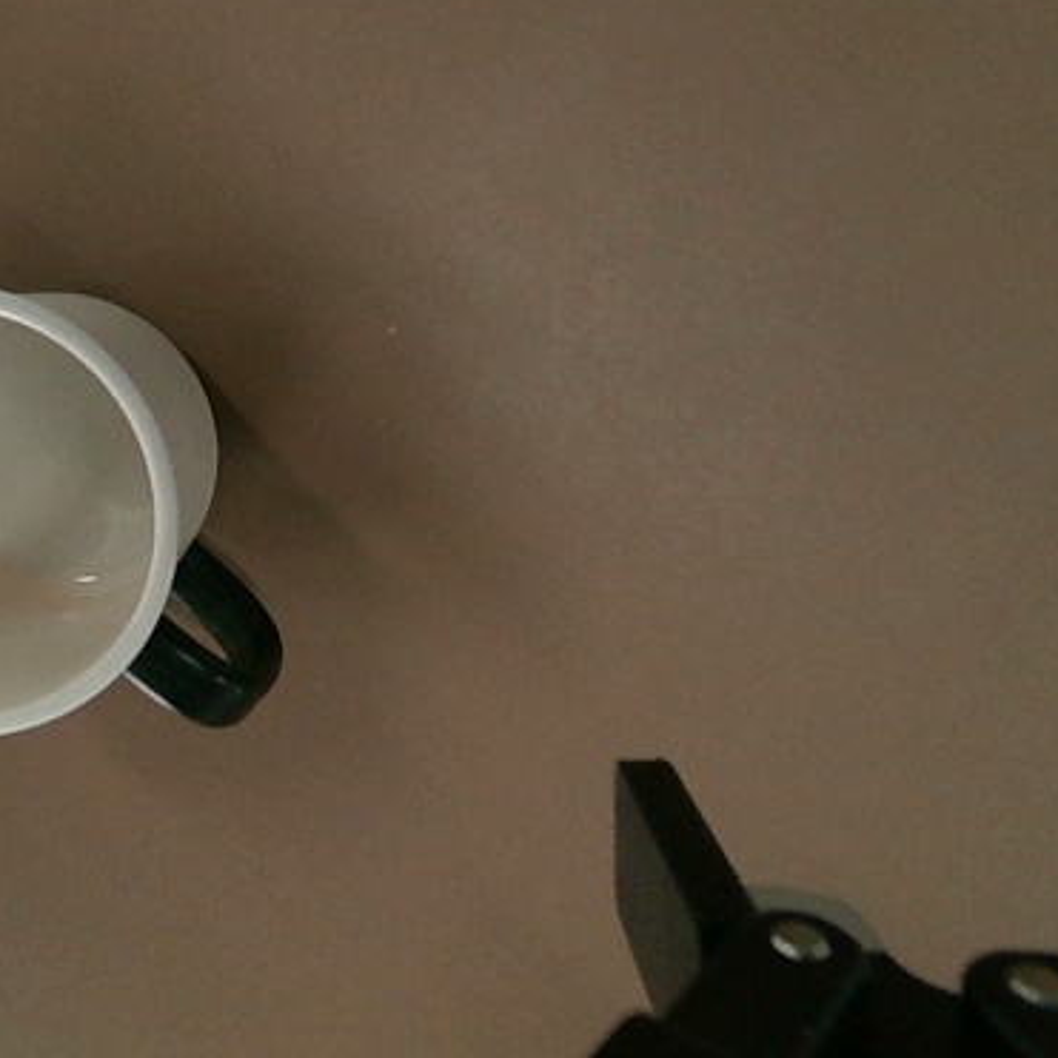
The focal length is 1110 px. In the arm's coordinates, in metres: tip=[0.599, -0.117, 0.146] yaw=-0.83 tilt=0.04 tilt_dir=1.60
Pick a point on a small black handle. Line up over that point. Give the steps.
Small black handle: at (255, 651)
Spot straight below the gripper: (338, 541)
Offset right in the image ≈ -0.018 m
Offset up in the image ≈ -0.015 m
Image right, in the arm's axes = (cos(yaw), sin(yaw)) = (cos(-0.83), sin(-0.83)) = (0.675, -0.738)
Image up, in the arm's axes = (-sin(yaw), cos(yaw)) = (0.738, 0.675)
Move = offset right × image right + offset up × image up = -0.018 × (0.675, -0.738) + (-0.015) × (0.738, 0.675) = (-0.023, 0.003) m
Goal = tip + move = (0.599, -0.117) + (-0.023, 0.003) = (0.576, -0.114) m
Distance to move = √((-0.023)² + 0.003²) = 0.023 m
Already lined up (within 0.02 m)? 0.023 ≥ 0.02, so no
